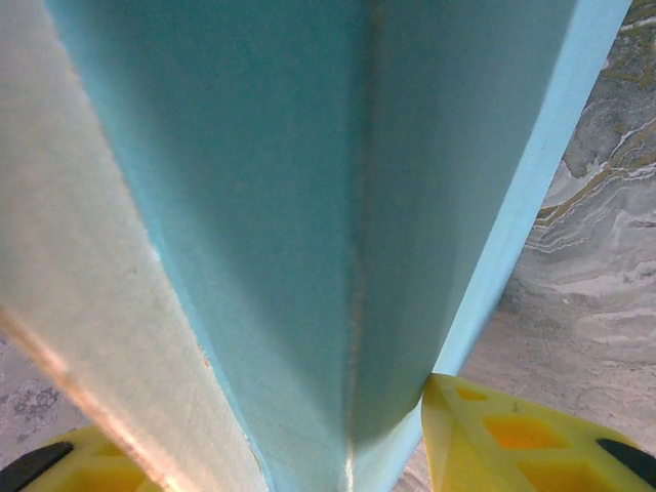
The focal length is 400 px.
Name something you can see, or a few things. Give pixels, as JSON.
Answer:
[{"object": "paper box", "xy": [338, 205]}]

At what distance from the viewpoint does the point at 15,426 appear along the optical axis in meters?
0.496

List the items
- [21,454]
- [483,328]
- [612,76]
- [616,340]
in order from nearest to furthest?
[612,76] < [616,340] < [483,328] < [21,454]

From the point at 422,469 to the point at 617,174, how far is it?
0.345 meters

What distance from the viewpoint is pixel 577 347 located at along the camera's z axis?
17.2cm

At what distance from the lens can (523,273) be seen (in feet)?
0.574

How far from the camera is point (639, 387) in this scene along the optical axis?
158 mm

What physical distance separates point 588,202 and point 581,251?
0.021m

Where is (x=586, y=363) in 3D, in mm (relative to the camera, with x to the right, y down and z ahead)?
(112, 51, 172)

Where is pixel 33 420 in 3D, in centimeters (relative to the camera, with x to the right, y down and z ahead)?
(-37.5, 22.1, 50.3)

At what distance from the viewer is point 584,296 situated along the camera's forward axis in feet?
0.516

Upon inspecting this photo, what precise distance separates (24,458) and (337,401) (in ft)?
0.163

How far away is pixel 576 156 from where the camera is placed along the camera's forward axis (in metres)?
0.134

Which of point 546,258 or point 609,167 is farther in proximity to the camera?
point 546,258

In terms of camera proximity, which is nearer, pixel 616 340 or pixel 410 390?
pixel 410 390

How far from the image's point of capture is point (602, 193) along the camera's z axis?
134 mm

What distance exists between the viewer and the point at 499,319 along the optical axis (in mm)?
201

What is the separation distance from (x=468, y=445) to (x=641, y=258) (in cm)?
11.3
